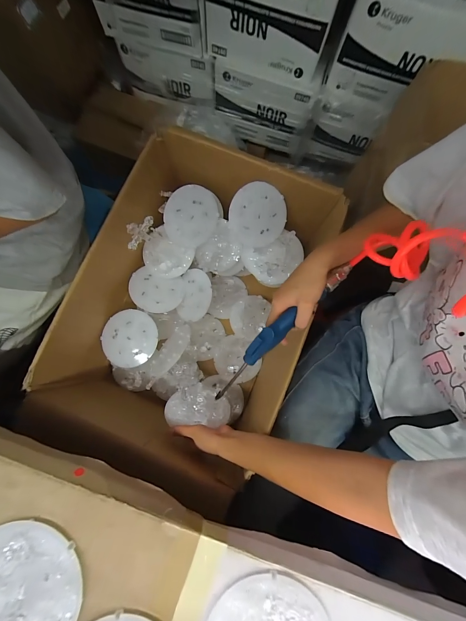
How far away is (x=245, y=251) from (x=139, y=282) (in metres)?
0.269

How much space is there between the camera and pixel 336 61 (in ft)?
2.635

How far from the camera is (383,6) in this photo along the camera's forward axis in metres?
0.648

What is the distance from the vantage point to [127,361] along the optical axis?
576mm

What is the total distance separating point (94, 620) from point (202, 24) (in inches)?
54.57

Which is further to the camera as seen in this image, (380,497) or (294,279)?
(294,279)

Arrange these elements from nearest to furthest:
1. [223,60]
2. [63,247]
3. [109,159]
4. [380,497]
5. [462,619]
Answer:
[380,497] < [462,619] < [63,247] < [223,60] < [109,159]

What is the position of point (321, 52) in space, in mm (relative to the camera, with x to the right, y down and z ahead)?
(285, -835, 825)

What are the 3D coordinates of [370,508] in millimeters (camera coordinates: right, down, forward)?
(134, 193, 248)

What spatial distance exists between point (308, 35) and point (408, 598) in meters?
1.276

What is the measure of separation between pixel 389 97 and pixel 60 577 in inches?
51.89

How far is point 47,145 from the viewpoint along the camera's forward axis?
407 millimetres

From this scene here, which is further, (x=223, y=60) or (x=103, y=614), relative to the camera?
(x=223, y=60)

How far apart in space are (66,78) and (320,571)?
5.703 feet

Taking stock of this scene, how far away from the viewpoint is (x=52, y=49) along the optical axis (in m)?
0.982

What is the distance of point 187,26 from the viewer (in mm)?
839

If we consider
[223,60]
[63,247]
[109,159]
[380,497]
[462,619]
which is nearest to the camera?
[380,497]

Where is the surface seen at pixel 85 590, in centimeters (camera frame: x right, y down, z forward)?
(-15.0, 28.6, 26.0)

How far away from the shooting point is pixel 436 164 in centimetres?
29.5

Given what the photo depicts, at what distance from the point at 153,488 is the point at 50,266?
44.5 cm

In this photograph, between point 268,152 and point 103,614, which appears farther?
point 268,152

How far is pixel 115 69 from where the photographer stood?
1.146 meters

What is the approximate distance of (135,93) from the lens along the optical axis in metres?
1.154
